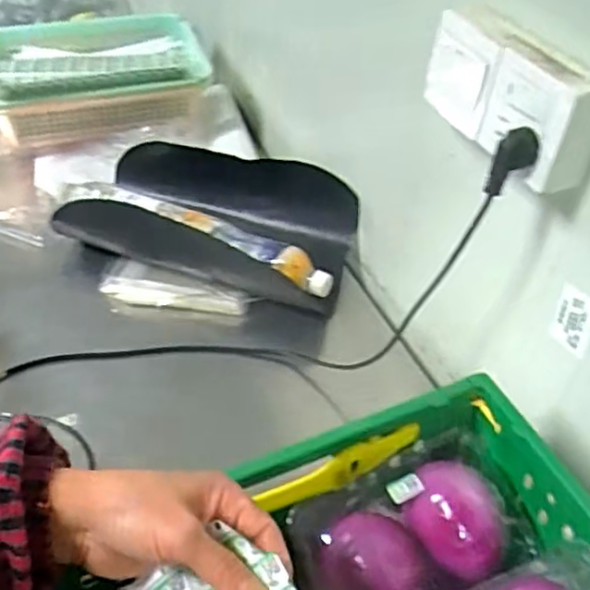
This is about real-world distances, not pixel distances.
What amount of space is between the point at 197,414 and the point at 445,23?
474 mm

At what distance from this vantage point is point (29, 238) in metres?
0.940

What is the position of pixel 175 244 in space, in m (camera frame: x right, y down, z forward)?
(-0.150, -0.063, 0.846)

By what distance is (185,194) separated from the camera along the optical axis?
0.955m

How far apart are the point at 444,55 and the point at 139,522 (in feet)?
1.541

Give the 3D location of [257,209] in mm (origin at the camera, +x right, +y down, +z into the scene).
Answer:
(-52, -120, 945)

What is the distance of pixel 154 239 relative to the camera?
0.852 m

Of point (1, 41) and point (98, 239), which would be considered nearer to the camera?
point (98, 239)

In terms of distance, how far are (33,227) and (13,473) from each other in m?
0.660

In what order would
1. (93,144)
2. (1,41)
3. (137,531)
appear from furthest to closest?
1. (1,41)
2. (93,144)
3. (137,531)

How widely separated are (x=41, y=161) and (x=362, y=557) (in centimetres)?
81.5

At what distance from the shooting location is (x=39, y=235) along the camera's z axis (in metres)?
0.937

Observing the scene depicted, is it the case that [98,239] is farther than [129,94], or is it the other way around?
[129,94]

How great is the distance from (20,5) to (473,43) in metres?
1.347

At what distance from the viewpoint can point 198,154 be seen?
93.8cm

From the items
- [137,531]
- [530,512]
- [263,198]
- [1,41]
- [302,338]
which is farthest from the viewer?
[1,41]

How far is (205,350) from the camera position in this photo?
2.627 ft

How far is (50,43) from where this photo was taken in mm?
1142

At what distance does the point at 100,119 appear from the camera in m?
1.011

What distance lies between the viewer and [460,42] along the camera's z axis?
0.588 metres

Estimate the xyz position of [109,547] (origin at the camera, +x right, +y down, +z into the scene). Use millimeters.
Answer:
(-106, 144, 390)

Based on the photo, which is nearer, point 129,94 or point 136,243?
point 136,243

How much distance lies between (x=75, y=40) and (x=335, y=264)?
24.41 inches
